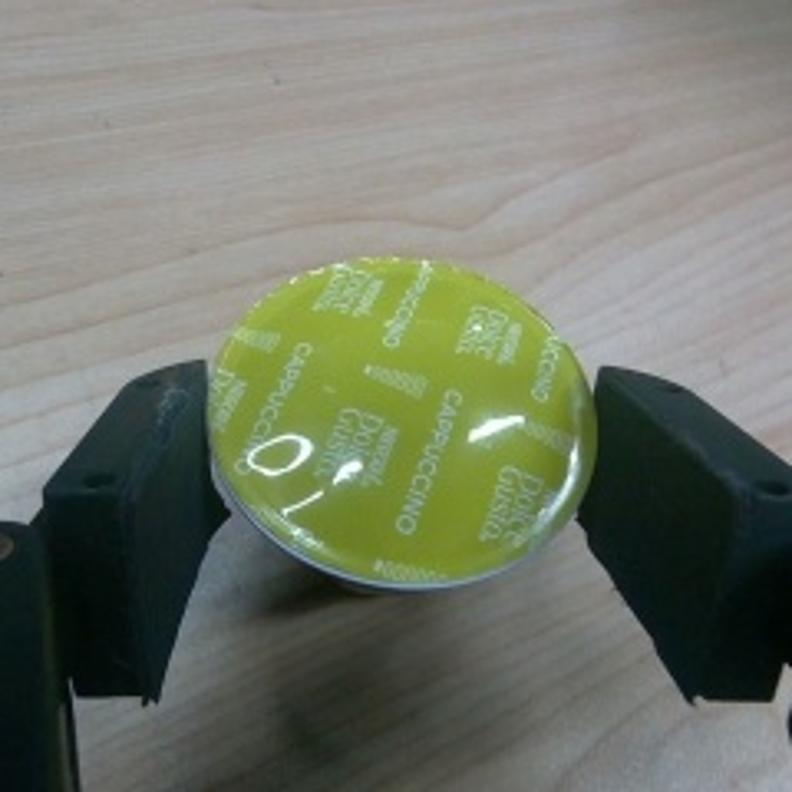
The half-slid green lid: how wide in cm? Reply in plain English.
The estimated width of the half-slid green lid is 5.1 centimeters.
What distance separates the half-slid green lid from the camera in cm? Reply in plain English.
The camera sees the half-slid green lid at a depth of 9.2 centimeters.
